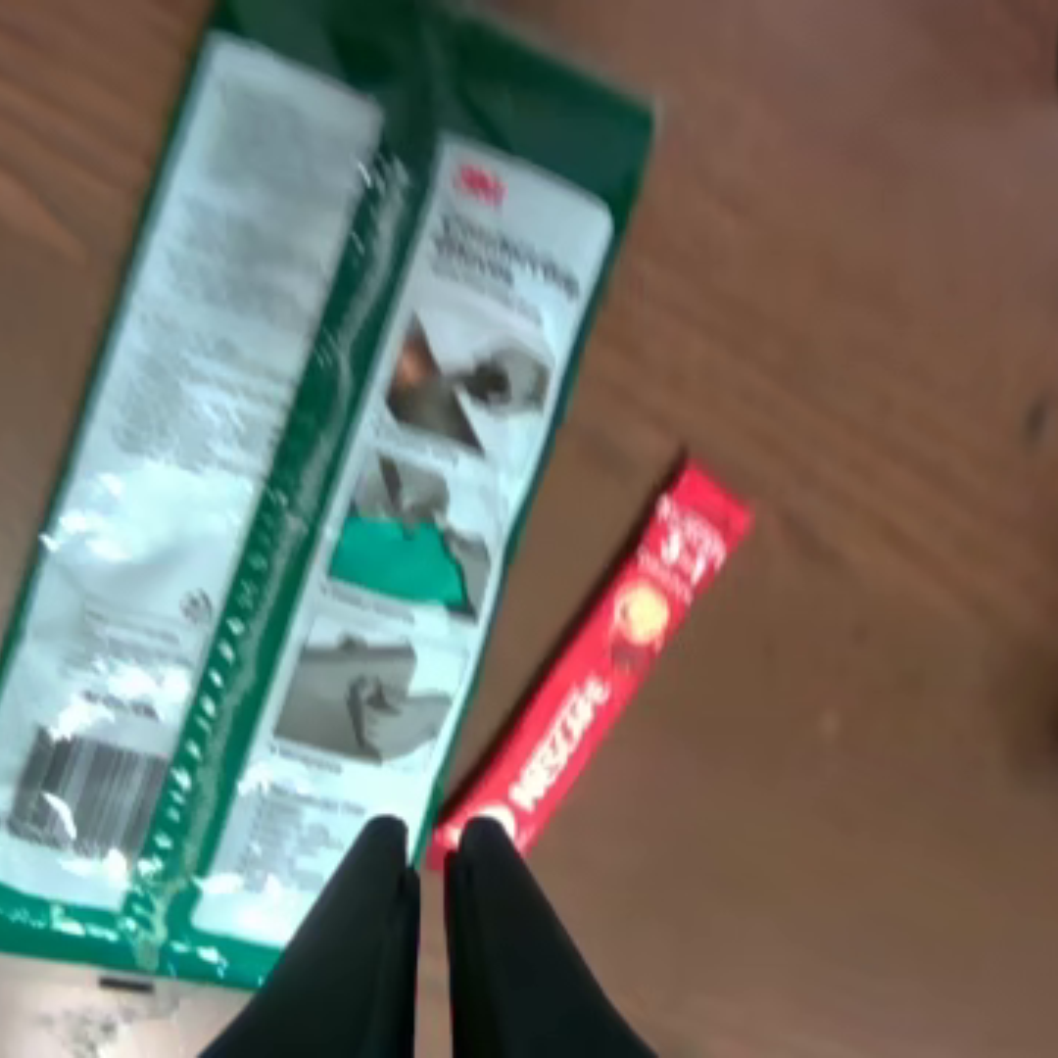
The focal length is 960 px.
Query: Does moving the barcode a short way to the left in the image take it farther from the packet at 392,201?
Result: yes
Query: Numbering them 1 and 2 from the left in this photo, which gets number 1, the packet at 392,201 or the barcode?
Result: the barcode
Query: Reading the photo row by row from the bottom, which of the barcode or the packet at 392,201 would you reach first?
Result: the barcode
